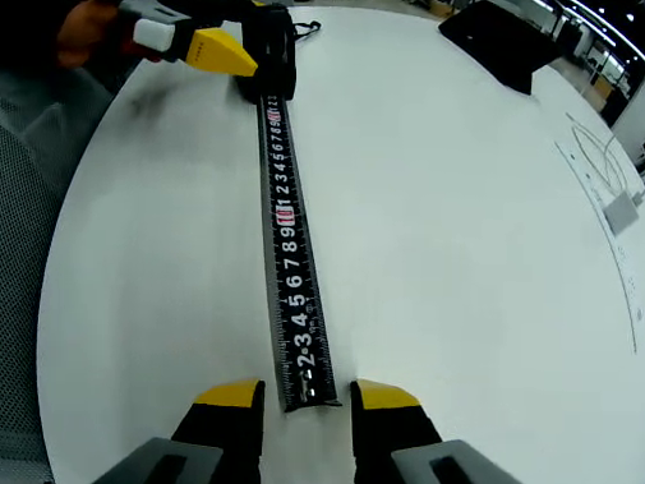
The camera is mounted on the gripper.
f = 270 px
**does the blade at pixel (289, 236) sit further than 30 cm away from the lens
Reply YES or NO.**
NO.

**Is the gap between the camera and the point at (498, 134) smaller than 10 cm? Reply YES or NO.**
NO.

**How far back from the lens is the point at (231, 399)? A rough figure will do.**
Roughly 8 cm.

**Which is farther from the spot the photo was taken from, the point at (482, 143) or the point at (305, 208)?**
The point at (482, 143).

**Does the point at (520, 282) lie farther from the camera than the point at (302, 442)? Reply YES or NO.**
YES.

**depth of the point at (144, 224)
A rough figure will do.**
Roughly 16 cm.

